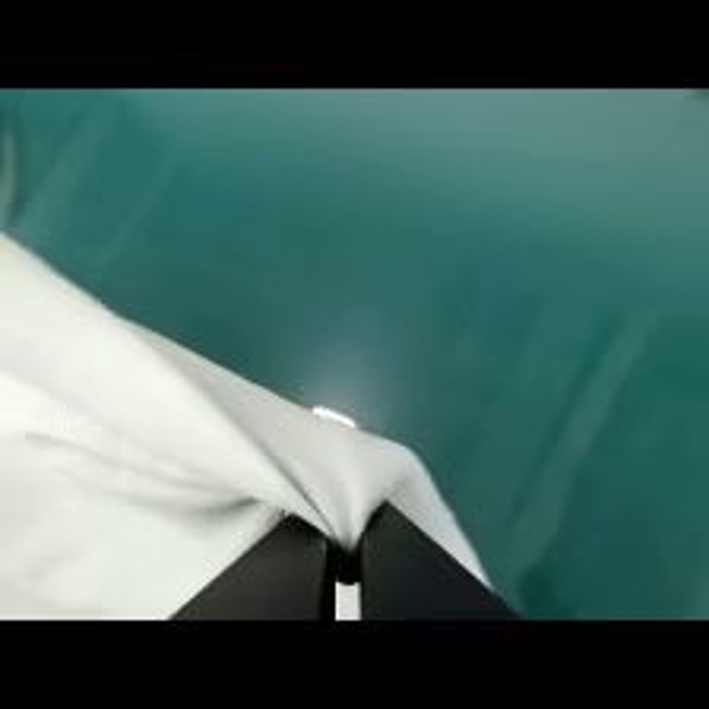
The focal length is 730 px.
For this image, determine the depth of point (397, 568).

12.2 cm

